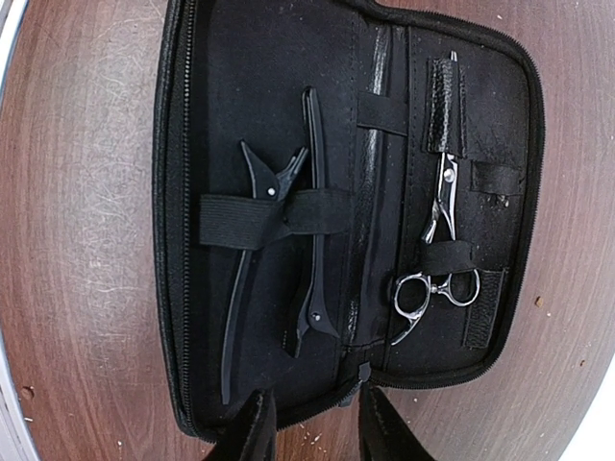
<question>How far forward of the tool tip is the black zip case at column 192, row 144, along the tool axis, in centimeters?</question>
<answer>4.8</answer>
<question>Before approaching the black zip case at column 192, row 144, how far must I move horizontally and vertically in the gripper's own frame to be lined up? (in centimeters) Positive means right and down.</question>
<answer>(-4.4, -7.1)</answer>
